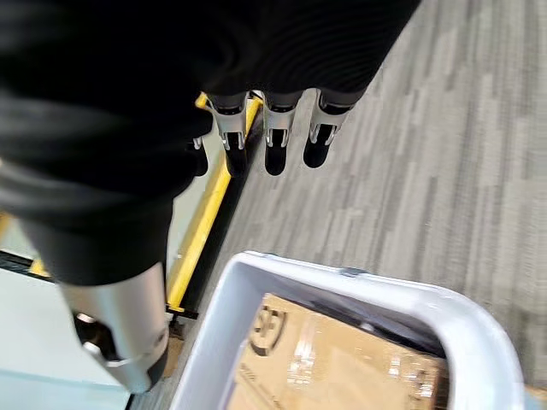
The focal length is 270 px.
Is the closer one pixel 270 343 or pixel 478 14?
pixel 270 343

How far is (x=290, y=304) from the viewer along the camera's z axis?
245 mm

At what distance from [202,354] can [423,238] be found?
1.832ft

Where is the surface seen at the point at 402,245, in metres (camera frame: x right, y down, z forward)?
(0.345, 0.067, 0.661)

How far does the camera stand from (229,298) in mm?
309

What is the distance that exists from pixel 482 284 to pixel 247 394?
48.9cm

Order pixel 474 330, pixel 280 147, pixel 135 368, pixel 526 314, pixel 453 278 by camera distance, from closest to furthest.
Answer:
pixel 135 368, pixel 474 330, pixel 280 147, pixel 526 314, pixel 453 278

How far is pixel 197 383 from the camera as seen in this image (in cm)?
29.2

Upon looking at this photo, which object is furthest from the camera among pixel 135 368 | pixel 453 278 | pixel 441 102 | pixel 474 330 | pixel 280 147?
pixel 441 102

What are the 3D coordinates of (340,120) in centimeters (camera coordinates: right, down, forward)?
(4.0, -4.8, 13.4)

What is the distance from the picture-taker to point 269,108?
0.138 m

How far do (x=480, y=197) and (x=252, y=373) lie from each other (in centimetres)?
58.6

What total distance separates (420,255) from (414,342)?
53.5 cm

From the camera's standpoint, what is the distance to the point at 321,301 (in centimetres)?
22.2

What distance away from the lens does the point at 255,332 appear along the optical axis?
0.880 feet

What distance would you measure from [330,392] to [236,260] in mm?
162

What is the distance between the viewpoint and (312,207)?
1.005m

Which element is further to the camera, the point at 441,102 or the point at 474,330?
the point at 441,102

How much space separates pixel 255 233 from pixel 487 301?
918 millimetres

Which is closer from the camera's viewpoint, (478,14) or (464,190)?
(464,190)

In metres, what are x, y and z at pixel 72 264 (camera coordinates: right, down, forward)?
(-0.037, 0.009, 0.054)

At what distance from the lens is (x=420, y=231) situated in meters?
0.635

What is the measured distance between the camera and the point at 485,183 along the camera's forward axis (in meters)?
0.560
